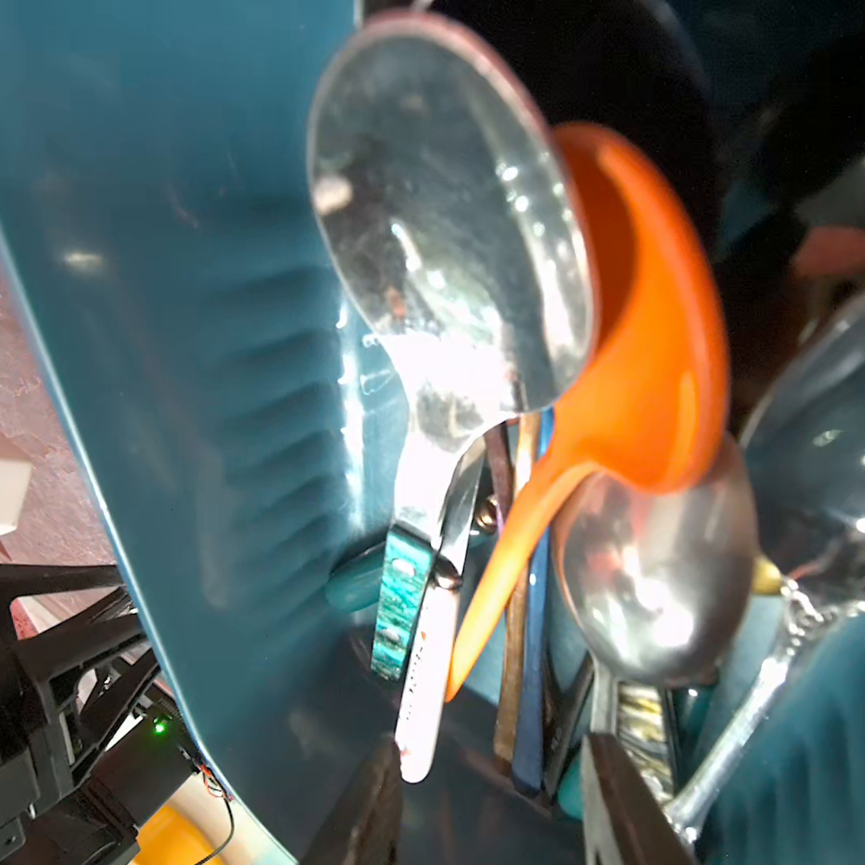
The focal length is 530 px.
(1) Dragging the orange spoon at (645, 330) to the right in the image: toward the centre or away from the centre?
Solution: Away from the centre
(2) Does the orange spoon at (645, 330) lie within pixel columns 0 to width / 2?
Solution: No
